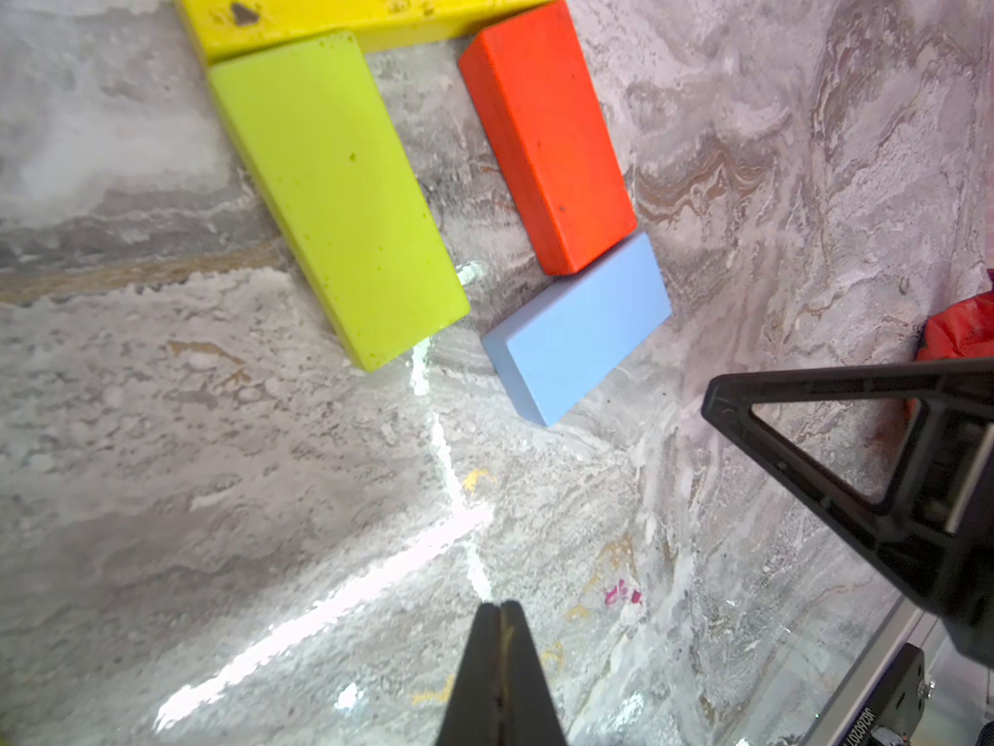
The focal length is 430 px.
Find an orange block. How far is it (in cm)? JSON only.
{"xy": [524, 68], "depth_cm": 10.8}
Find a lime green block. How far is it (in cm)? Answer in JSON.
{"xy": [302, 107], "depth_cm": 8.5}
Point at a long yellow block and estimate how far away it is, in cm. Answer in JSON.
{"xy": [233, 27], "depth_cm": 7.8}
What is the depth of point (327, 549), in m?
0.111
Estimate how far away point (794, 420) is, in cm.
22.1
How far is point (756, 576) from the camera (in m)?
0.219
